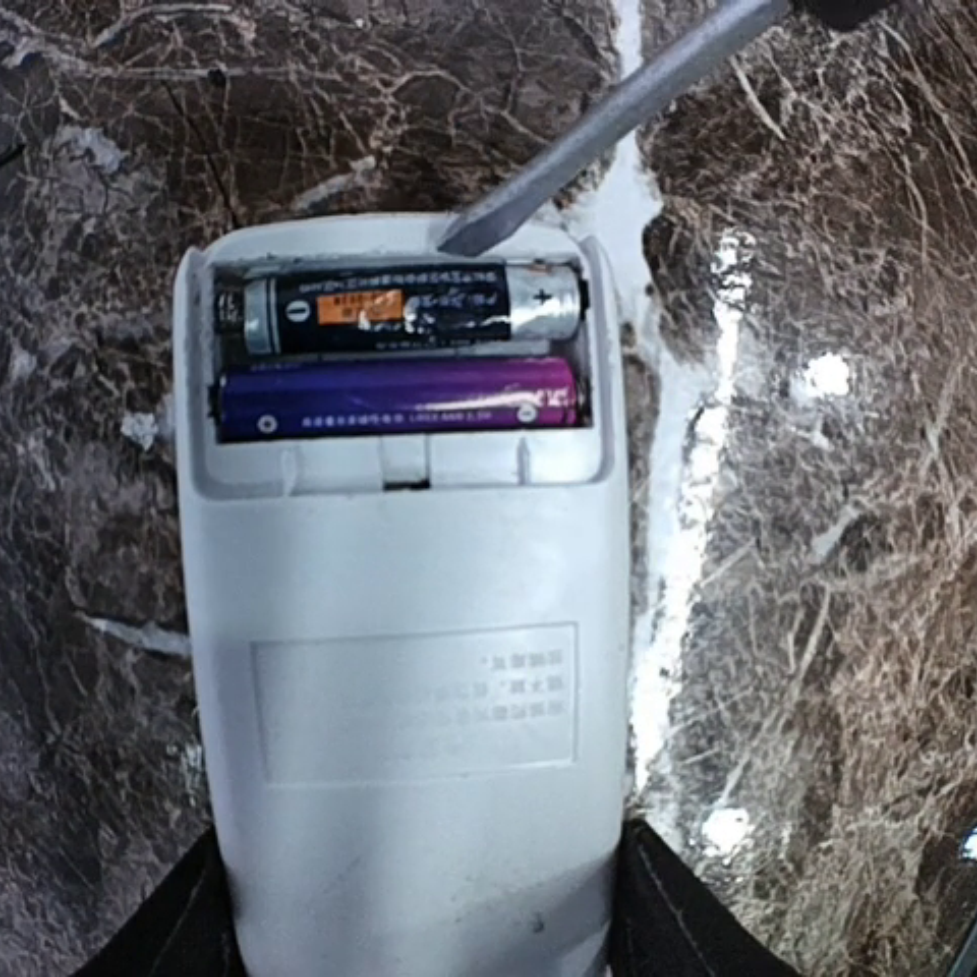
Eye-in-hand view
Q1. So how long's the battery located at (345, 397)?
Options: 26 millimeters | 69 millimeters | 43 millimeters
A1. 43 millimeters

